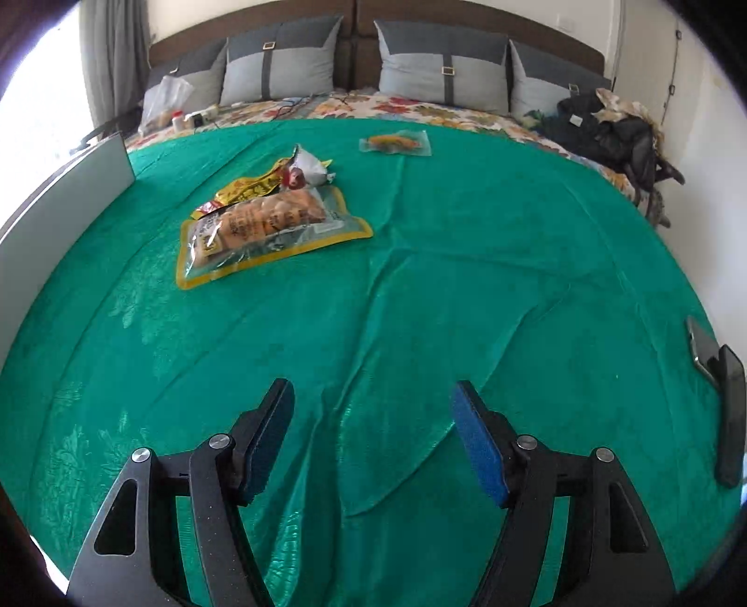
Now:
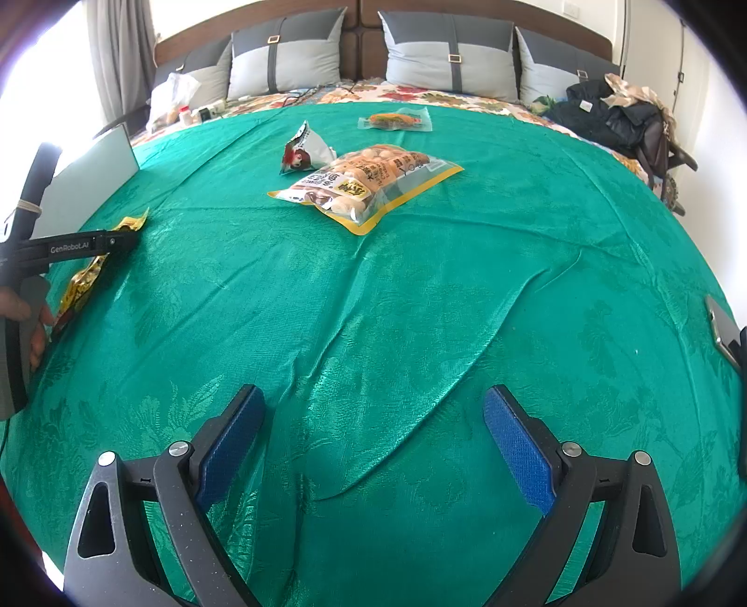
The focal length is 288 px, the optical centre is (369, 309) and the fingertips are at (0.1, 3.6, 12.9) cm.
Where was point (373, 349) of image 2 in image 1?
[391, 383]
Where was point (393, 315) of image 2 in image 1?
[407, 351]
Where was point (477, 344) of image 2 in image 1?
[480, 377]
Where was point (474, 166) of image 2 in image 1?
[472, 196]
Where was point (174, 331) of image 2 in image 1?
[196, 364]
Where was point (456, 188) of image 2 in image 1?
[456, 221]
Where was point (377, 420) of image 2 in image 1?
[399, 446]
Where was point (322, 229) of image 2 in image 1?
[333, 263]
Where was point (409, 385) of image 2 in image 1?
[424, 415]
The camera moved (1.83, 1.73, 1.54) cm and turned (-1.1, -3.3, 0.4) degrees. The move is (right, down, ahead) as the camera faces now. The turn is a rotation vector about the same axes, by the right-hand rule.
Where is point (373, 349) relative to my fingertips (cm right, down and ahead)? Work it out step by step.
Same point in image 1: (391, 383)
Lens distortion: small
Corrected for the turn = (391, 383) rotated by (1.1, 3.3, -0.4) degrees = (408, 377)
Disparity in x = 408 - 373 = 35 px
Pixels from centre = 408 - 369 = 39 px
Depth = (focal length · move right - pixels from centre · move ahead) / disparity = (288 · 1.83 - 39 · 1.54) / 35 = (527.04 - 60.06) / 35 = 466.98 / 35 = 13.3 cm
Right of the camera = (x - centre x) · depth / focal length = (373 - 369) · 13.3 / 288 = 0.2 cm
Down from the camera = (y - centre y) · depth / focal length = (349 - 309) · 13.3 / 288 = 1.8 cm
Offset = (right, down, depth) - fingertips = (0.2, 1.8, 13.3) - (0.1, 3.6, 12.9) = (0.1, -1.8, 0.4) cm
Would the fingertips close on that exact spot? maybe
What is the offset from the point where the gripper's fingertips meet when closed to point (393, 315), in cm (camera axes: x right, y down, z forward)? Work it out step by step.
Same point in image 1: (407, 351)
Lens distortion: small
Corrected for the turn = (407, 351) rotated by (1.1, 3.3, -0.4) degrees = (424, 345)
Disparity in x = 424 - 393 = 31 px
Pixels from centre = 424 - 369 = 55 px
Depth = (focal length · move right - pixels from centre · move ahead) / disparity = (288 · 1.83 - 55 · 1.54) / 31 = (527.04 - 84.7) / 31 = 442.34 / 31 = 14.3 cm
Right of the camera = (x - centre x) · depth / focal length = (393 - 369) · 14.3 / 288 = 1.2 cm
Down from the camera = (y - centre y) · depth / focal length = (315 - 309) · 14.3 / 288 = 0.3 cm
Offset = (right, down, depth) - fingertips = (1.2, 0.3, 14.3) - (0.1, 3.6, 12.9) = (1.1, -3.3, 1.4) cm
Would the fingertips close on that exact spot? no
